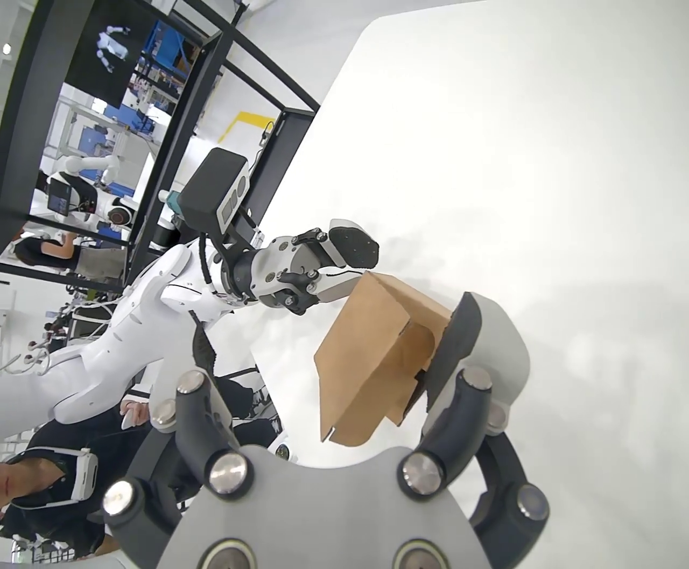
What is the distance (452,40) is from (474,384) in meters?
0.426

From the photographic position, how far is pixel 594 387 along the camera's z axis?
16.3 cm

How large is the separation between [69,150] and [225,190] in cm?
391.2

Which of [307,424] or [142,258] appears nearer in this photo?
[307,424]

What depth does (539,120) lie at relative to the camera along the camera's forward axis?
8.66 inches

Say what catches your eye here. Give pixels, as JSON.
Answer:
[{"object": "carton", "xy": [365, 356]}]

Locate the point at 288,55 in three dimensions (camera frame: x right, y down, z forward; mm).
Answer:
(-338, -1827, 1975)

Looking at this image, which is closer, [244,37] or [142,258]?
[244,37]

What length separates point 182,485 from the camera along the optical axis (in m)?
0.776

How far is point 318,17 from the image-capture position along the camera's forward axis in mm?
1801

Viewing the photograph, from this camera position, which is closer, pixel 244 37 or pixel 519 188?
pixel 519 188

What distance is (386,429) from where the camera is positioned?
0.866ft

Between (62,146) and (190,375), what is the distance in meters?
4.029

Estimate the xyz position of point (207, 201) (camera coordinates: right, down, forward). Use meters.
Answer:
(-0.098, -0.065, 0.205)

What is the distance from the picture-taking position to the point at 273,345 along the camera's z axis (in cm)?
42.2

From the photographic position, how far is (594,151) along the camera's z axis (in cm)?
18.6

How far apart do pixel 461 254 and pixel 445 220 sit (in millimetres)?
42

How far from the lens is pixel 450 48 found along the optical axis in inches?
11.97
